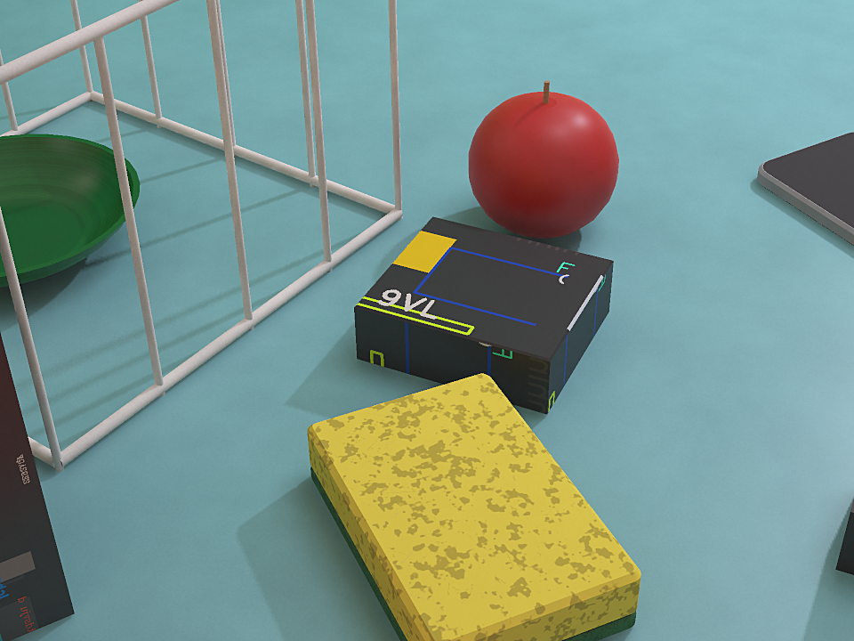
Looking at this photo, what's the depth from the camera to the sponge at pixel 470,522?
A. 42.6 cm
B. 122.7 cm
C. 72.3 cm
A.

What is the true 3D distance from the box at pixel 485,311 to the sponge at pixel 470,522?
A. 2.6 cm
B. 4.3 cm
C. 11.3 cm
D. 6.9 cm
C.

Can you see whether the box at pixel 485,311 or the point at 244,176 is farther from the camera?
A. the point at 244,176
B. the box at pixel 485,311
A.

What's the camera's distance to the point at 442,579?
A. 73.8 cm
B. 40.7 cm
B.

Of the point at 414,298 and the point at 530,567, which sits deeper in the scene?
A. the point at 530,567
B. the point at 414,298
B.

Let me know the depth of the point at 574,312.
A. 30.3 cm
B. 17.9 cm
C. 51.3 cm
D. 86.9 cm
C.

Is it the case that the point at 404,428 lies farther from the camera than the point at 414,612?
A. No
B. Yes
B.

